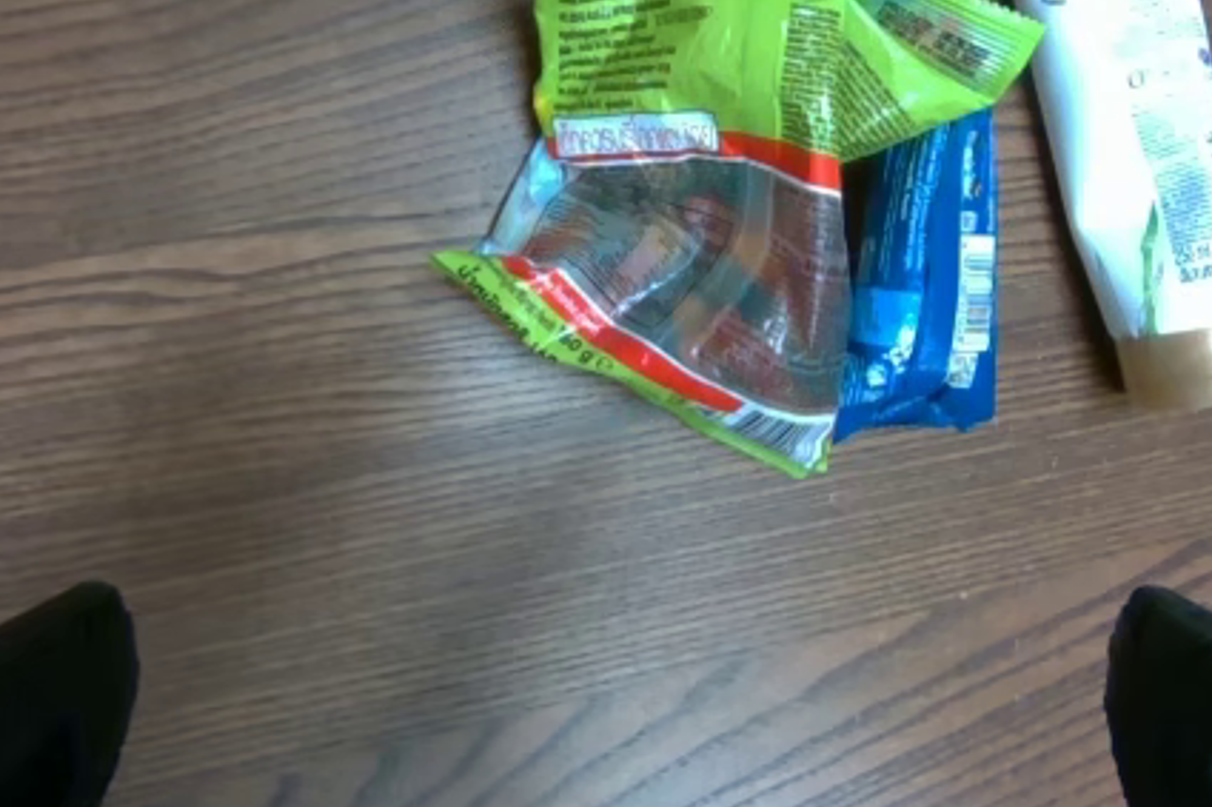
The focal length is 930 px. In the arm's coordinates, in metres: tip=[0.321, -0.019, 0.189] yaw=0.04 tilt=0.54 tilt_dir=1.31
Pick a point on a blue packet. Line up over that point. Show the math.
Blue packet: pixel (925, 275)
Spot straight below the gripper: (492, 450)
Gap right in the picture ~ 0.127 m
Gap up in the picture ~ 0.056 m
Picture right, in the arm's axes = (cos(yaw), sin(yaw)) = (cos(0.04), sin(0.04)) = (0.999, 0.040)
Picture up, in the arm's axes = (-sin(yaw), cos(yaw)) = (-0.040, 0.999)
Move = gap right * picture right + gap up * picture up = 0.127 * (0.999, 0.040) + 0.056 * (-0.040, 0.999) = (0.125, 0.061) m
New position = tip + move = (0.321, -0.019) + (0.125, 0.061) = (0.446, 0.042) m
Distance to move = sqrt(0.125**2 + 0.061**2) = 0.139 m
Lined up before the move (within 0.02 m)? 0.139 >= 0.02, so no
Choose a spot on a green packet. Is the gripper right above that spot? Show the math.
Green packet: pixel (759, 52)
Spot straight below the gripper: (492, 450)
Gap right in the picture ~ 0.066 m
Gap up in the picture ~ 0.111 m
Picture right, in the arm's axes = (cos(yaw), sin(yaw)) = (cos(0.04), sin(0.04)) = (0.999, 0.040)
Picture up, in the arm's axes = (-sin(yaw), cos(yaw)) = (-0.040, 0.999)
Move = gap right * picture right + gap up * picture up = 0.066 * (0.999, 0.040) + 0.111 * (-0.040, 0.999) = (0.061, 0.114) m
New position = tip + move = (0.321, -0.019) + (0.061, 0.114) = (0.382, 0.095) m
Distance to move = sqrt(0.061**2 + 0.114**2) = 0.129 m
Lined up (within 0.02 m)? 0.129 >= 0.02, so no
